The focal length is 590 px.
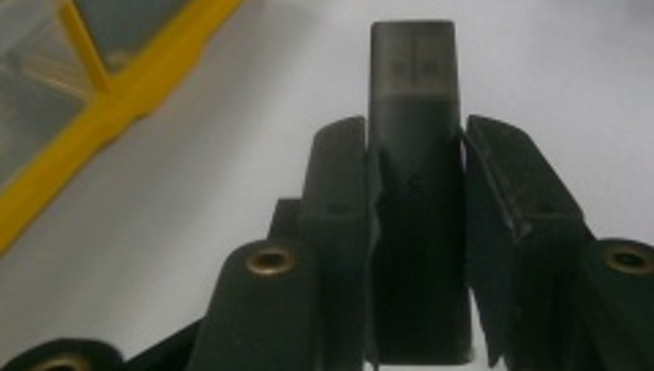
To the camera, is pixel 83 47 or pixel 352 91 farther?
pixel 352 91

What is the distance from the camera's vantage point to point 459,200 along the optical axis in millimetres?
90

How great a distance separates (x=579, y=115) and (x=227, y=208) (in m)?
0.199

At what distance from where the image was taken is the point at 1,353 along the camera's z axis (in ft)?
0.856

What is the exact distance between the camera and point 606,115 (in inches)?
12.70

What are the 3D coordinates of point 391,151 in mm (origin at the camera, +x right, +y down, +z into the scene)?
(10, -6, 94)

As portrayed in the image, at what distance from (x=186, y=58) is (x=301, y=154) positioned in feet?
0.309

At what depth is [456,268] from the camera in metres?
0.088

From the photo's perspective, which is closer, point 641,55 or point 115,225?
point 115,225

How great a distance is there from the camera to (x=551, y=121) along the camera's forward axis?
32.2 centimetres

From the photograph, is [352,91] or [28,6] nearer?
[28,6]

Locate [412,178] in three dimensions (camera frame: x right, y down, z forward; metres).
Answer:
(0.014, -0.001, 0.092)

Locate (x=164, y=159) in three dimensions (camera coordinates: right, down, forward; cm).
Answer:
(-8.5, -1.4, 31.7)

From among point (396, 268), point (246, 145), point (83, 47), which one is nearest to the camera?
point (396, 268)

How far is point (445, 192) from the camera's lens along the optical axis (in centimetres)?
9.0

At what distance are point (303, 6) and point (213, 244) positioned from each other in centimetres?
18.2

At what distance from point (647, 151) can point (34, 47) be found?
30.8 cm

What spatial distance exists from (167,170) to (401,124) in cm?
23.9

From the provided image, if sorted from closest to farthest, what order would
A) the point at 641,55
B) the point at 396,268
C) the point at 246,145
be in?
the point at 396,268
the point at 246,145
the point at 641,55

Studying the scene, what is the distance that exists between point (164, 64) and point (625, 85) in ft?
0.873

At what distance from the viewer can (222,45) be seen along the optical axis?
0.367m

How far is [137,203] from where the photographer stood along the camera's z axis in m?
0.302

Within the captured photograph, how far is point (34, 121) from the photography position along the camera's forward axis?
0.927ft
